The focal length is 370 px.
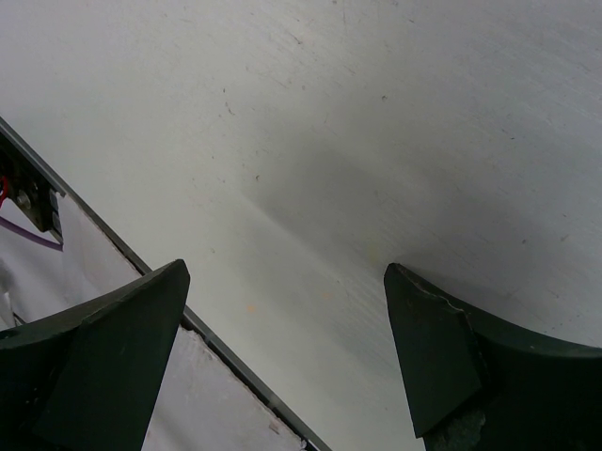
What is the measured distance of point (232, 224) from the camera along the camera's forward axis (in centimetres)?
19.7

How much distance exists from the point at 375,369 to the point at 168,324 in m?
0.102

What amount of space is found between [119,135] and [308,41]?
15.0 centimetres

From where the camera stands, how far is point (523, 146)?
105mm

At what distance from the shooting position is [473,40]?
0.102 metres

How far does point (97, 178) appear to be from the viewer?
0.880 feet

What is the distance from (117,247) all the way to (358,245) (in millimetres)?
220

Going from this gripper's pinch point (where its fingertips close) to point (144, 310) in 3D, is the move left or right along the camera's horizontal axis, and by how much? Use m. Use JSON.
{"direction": "left", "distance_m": 0.041}

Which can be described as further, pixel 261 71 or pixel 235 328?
pixel 235 328

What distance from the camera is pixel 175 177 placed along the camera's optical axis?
0.689 feet

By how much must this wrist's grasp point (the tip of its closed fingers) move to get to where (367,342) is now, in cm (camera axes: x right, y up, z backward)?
(3.8, -3.6, -2.5)

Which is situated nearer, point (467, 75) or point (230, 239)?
point (467, 75)

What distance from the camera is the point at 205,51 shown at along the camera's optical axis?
0.160 m

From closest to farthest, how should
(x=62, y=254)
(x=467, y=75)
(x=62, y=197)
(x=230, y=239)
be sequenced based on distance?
1. (x=467, y=75)
2. (x=230, y=239)
3. (x=62, y=197)
4. (x=62, y=254)

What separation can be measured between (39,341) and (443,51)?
0.124 m

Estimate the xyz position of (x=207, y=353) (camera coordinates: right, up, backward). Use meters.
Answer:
(-0.068, -0.088, -0.265)

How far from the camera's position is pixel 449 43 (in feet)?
0.347

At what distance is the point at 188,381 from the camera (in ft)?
1.031

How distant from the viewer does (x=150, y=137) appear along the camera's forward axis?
20.9cm

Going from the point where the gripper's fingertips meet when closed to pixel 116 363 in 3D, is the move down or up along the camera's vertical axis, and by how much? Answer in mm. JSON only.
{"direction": "down", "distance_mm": 17}

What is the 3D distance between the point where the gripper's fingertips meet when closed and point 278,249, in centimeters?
3.5

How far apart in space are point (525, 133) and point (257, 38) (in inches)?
3.99

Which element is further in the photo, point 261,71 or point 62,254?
point 62,254

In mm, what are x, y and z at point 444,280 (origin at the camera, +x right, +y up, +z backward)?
(54, -18, -138)

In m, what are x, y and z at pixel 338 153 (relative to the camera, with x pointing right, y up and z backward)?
(0.014, 0.030, -0.142)

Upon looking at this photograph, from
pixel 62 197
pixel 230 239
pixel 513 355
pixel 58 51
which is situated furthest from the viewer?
pixel 62 197

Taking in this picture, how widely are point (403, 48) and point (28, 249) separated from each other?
0.545 m
